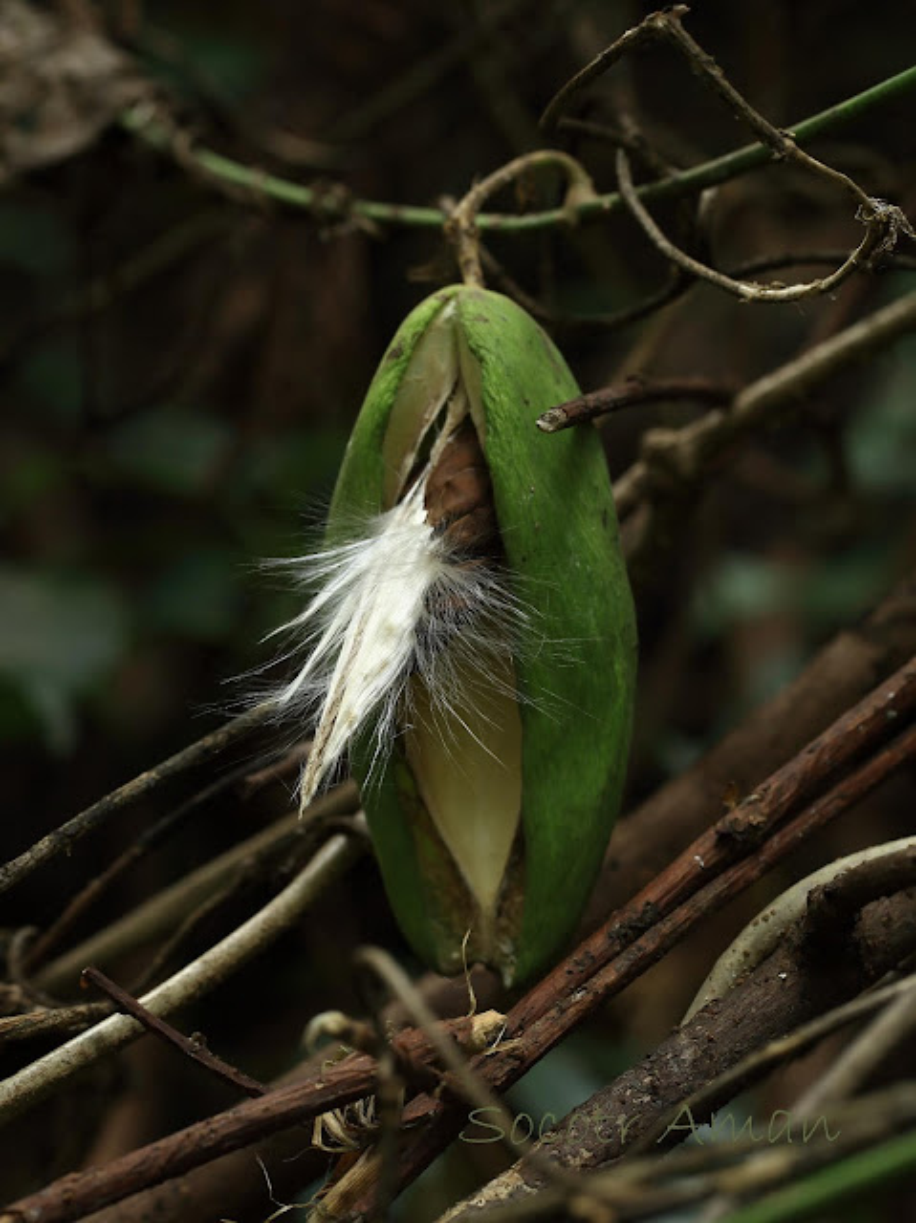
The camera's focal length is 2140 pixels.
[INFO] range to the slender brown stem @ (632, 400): 38.5 centimeters
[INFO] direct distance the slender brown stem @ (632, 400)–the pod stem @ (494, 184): 5.4 centimeters
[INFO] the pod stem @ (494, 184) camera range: 40.6 centimeters
